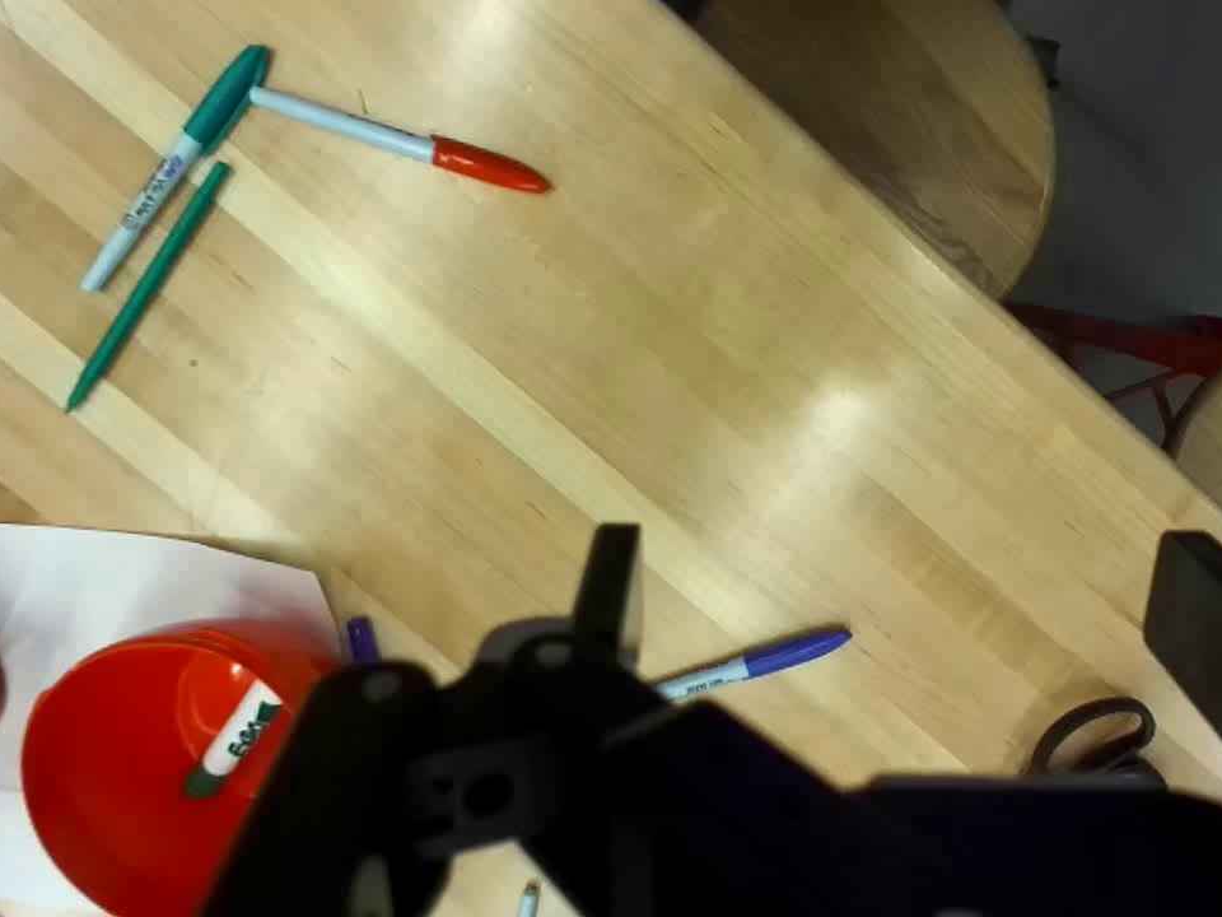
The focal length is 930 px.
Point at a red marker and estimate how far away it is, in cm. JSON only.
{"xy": [458, 157], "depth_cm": 41.5}
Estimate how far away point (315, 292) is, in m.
0.442
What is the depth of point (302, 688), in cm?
42.6
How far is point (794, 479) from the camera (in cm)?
44.5
